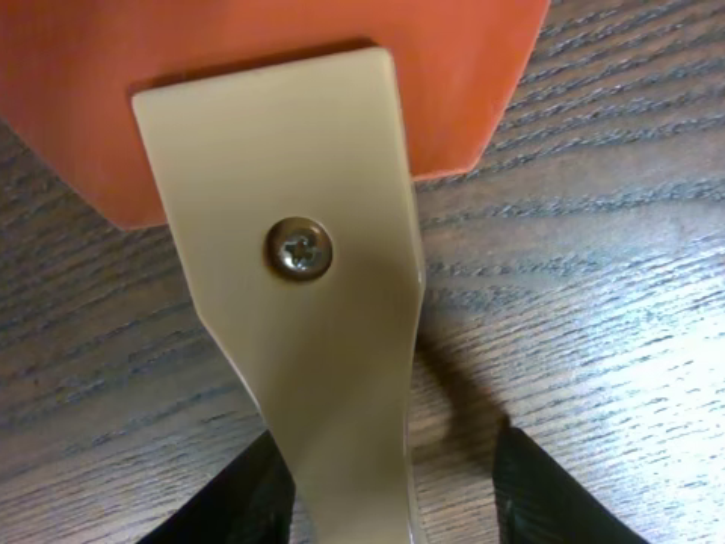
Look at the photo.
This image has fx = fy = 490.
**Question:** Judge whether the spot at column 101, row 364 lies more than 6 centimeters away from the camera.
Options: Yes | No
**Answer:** Yes

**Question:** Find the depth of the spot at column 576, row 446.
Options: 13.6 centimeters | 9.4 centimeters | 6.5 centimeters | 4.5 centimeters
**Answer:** 9.4 centimeters

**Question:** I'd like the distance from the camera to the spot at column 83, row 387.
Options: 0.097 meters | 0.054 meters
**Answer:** 0.097 meters

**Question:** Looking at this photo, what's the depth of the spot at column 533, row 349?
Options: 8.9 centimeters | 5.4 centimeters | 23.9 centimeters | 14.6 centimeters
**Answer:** 8.9 centimeters

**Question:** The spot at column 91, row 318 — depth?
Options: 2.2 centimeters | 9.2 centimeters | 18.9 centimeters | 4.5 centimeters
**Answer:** 9.2 centimeters

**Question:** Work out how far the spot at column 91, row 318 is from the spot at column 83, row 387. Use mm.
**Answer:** 15 millimeters

